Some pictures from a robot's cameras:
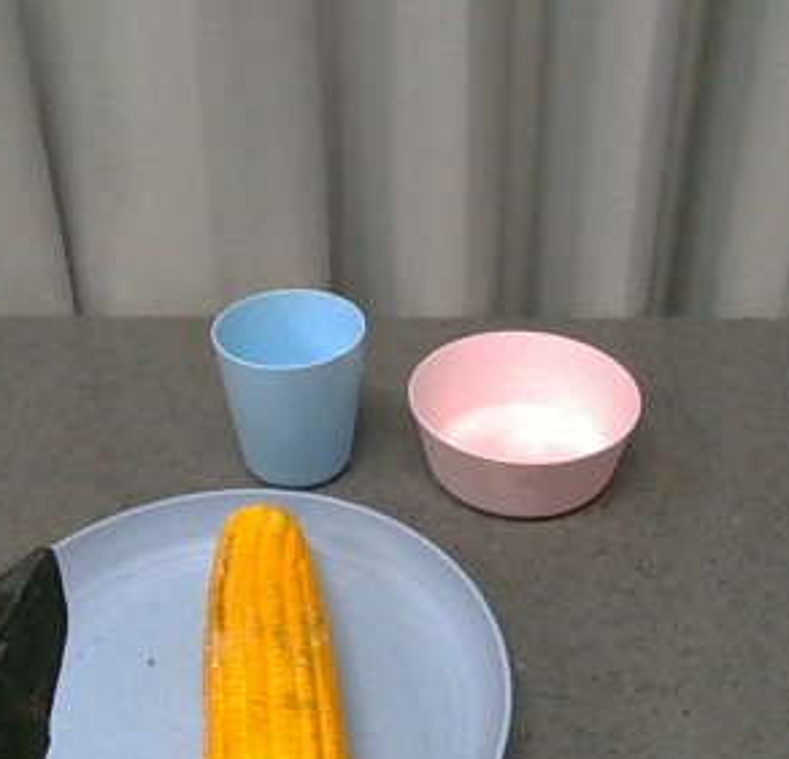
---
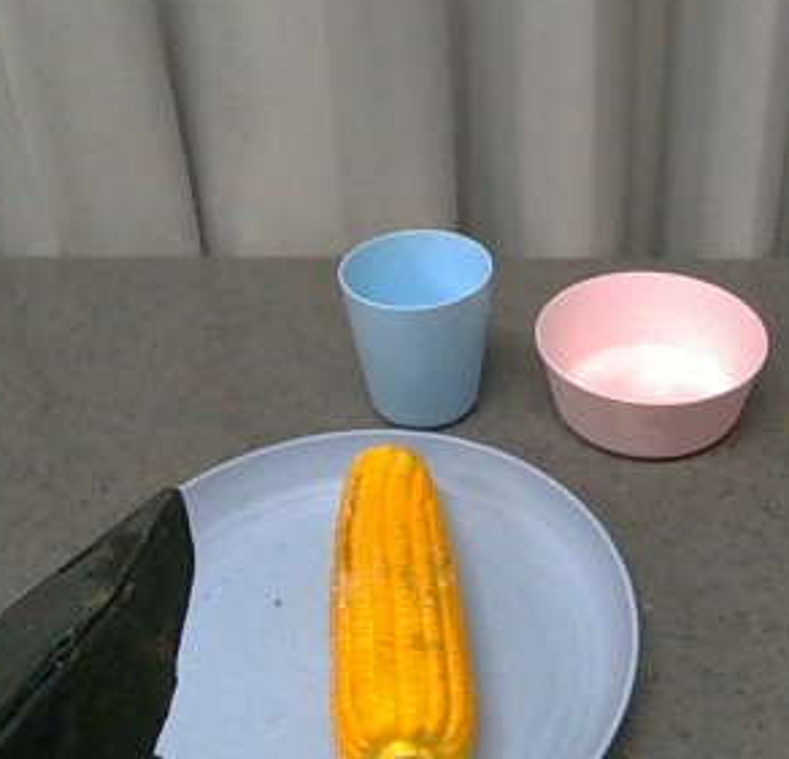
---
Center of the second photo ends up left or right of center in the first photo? left
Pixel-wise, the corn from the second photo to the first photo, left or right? left
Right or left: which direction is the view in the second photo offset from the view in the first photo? left
